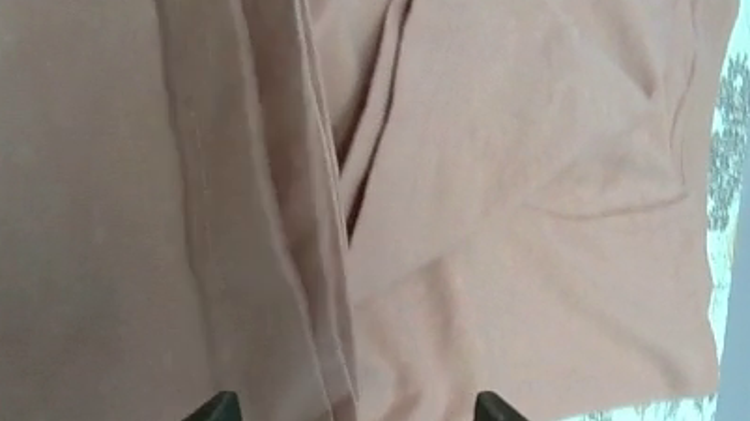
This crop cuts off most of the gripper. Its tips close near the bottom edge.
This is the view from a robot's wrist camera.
> Depth to the pink cloth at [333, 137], please. [mm] Roughly is fine.
205
> Please report the left/right offset of the pink cloth from the gripper. [mm] Roughly is fine.
left: 7
